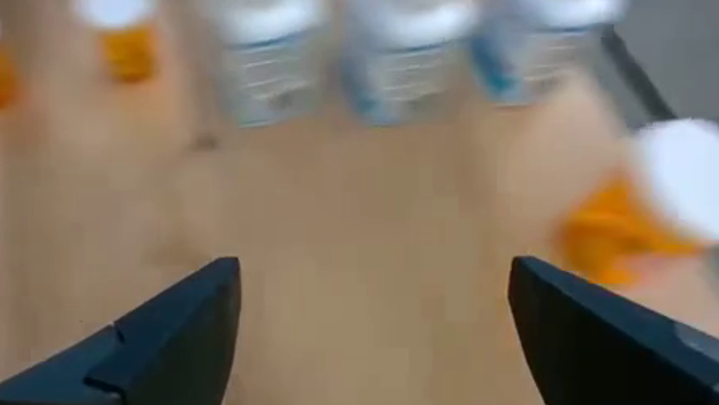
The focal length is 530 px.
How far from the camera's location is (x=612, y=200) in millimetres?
198

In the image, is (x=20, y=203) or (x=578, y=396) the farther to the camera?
(x=20, y=203)

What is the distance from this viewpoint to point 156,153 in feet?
1.241

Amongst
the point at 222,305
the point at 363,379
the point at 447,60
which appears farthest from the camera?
the point at 363,379

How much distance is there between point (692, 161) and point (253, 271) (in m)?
0.259

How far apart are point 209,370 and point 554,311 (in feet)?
0.192

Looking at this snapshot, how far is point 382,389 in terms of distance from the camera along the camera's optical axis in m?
0.331

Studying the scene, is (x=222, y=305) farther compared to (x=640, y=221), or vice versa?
(x=640, y=221)

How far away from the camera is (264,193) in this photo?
37.7 cm

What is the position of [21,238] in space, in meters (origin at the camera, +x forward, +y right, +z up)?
(0.337, -0.223, -0.024)

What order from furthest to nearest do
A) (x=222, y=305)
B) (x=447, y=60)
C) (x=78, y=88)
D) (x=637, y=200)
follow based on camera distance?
(x=78, y=88), (x=447, y=60), (x=637, y=200), (x=222, y=305)

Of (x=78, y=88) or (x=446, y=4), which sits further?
(x=78, y=88)

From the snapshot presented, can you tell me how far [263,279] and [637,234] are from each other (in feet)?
0.763

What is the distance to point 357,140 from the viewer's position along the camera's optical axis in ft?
0.782

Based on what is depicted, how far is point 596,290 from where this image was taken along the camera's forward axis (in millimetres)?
89

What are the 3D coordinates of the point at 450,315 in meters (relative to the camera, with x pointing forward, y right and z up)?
(0.210, 0.036, -0.045)

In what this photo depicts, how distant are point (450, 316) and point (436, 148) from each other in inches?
3.05

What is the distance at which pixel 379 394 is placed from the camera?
330 mm

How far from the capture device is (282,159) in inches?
9.00

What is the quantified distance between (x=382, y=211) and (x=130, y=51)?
25.5cm

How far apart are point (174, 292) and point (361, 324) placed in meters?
0.272

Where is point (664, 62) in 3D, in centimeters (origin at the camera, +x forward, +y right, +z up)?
(166.0, 95.1, 43.7)

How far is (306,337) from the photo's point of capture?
338mm
